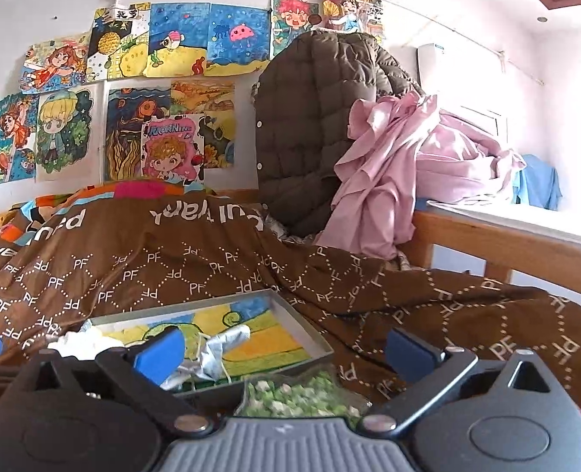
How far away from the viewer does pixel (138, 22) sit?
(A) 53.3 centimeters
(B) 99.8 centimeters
B
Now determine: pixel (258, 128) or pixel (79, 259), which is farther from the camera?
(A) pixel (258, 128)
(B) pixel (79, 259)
A
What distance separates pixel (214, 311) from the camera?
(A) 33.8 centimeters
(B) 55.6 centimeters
B
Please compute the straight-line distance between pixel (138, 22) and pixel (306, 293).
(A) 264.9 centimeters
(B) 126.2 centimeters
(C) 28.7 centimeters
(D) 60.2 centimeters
B
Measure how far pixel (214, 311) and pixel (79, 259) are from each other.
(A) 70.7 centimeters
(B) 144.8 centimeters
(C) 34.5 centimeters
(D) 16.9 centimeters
C
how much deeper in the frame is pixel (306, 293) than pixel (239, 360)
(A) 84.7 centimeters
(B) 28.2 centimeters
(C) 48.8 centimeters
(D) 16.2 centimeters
D
